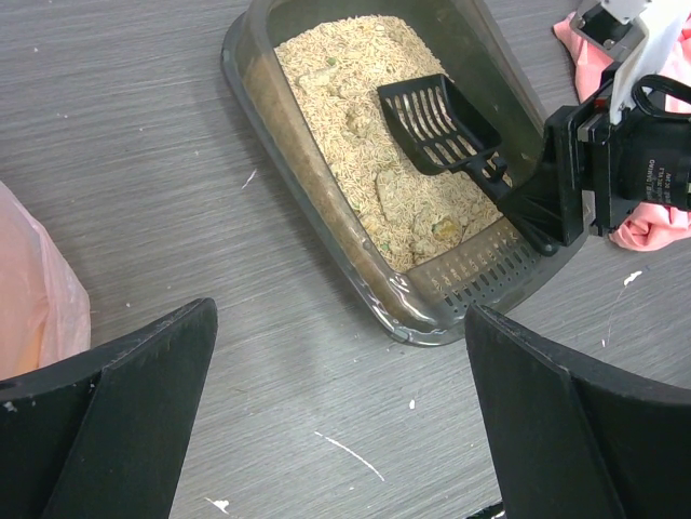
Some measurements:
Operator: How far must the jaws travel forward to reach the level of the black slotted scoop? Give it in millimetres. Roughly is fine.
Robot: 309 millimeters or so.
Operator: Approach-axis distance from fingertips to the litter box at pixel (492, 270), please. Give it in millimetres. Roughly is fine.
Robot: That'd be 148 millimeters.
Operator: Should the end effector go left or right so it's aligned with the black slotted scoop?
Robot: That's right.
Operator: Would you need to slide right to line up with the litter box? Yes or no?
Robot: Yes.
